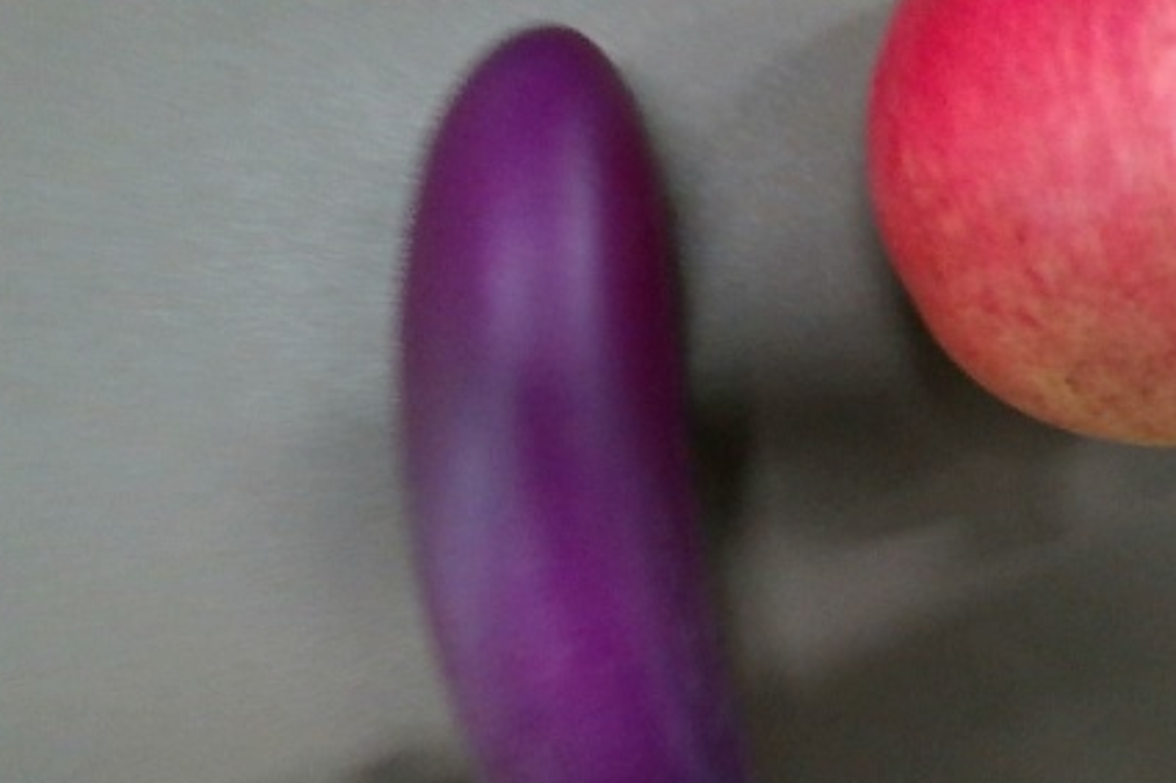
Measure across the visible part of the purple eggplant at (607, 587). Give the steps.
Actual size ~ 3.8 cm
Edge pixels: (433, 626), (703, 567)
Size in the image = sqrt((703 - 433)**2 + (626 - 567)**2) = 276 px
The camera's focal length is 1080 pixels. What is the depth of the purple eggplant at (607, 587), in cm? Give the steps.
Depth = focal length * actual size / size in the image = 1080 * 3.8 / 276 = 14.9 cm
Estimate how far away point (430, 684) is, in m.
0.181
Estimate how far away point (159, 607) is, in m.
0.178
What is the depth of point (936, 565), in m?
0.180
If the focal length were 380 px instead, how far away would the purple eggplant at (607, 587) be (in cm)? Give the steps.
Depth = focal length * actual size / size in the image = 380 * 3.8 / 276 = 5.2 cm
